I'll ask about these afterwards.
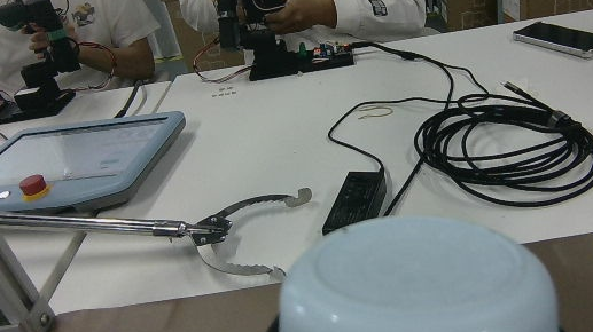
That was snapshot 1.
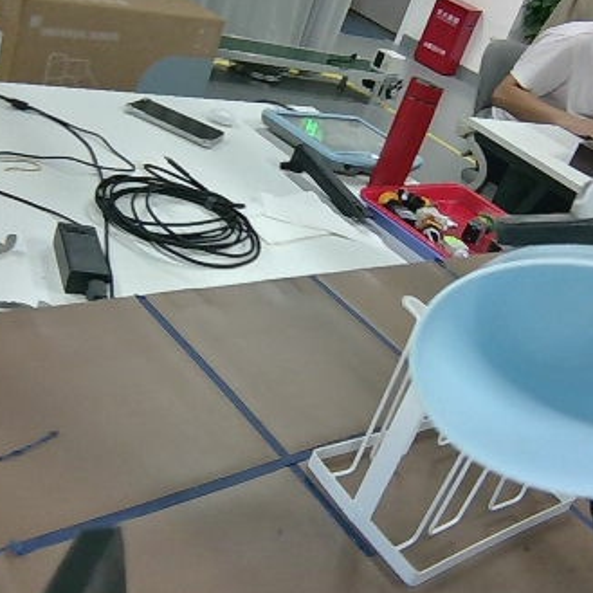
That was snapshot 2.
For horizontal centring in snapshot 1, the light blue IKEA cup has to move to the left.
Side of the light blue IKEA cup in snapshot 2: right.
